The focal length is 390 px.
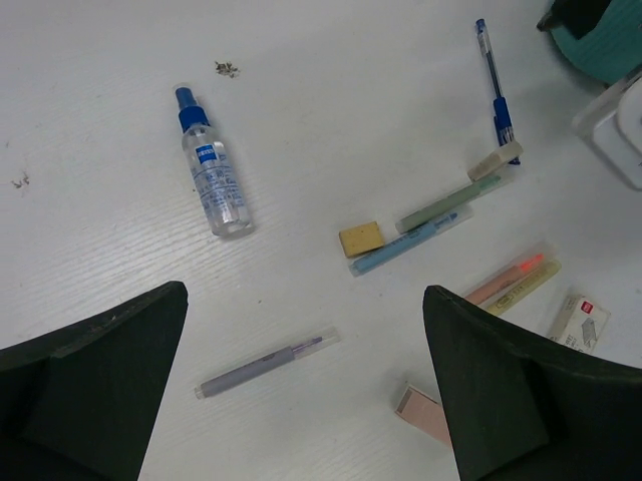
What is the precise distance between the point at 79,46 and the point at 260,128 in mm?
180

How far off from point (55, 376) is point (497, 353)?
93mm

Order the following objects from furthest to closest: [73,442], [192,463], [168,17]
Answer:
[168,17] > [192,463] > [73,442]

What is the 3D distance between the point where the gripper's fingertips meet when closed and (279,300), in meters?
0.18

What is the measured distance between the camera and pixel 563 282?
13.48 inches

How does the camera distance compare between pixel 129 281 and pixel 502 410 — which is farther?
pixel 129 281

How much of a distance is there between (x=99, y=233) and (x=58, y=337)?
0.26 metres

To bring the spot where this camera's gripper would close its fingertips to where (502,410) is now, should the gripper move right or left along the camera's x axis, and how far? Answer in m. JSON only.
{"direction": "right", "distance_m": 0.047}

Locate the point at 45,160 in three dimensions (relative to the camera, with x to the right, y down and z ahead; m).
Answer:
(-0.231, -0.073, 0.329)

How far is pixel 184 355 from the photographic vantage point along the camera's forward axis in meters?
0.31

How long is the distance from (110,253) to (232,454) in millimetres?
189

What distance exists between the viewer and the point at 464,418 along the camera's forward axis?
0.11 m

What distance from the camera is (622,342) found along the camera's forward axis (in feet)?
1.10

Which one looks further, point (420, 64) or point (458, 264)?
point (420, 64)

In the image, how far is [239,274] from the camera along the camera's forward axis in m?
0.33

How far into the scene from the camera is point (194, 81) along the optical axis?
0.35 metres

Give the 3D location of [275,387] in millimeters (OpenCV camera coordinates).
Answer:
(-33, 112, 312)

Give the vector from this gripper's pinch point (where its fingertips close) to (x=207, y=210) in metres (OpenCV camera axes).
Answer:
(-0.082, -0.045, 0.162)

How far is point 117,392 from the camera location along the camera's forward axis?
10.1cm

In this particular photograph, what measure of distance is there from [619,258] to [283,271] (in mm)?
302

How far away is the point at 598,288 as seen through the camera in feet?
1.13

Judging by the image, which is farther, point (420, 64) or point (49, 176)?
point (420, 64)

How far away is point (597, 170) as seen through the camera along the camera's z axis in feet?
1.19

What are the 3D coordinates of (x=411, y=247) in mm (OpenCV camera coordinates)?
(81, 0, 336)

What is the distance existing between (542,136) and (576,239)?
10.1 cm

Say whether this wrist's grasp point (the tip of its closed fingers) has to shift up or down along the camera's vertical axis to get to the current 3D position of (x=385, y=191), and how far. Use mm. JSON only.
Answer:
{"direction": "up", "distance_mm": 65}

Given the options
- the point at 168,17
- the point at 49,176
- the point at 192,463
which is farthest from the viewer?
the point at 168,17
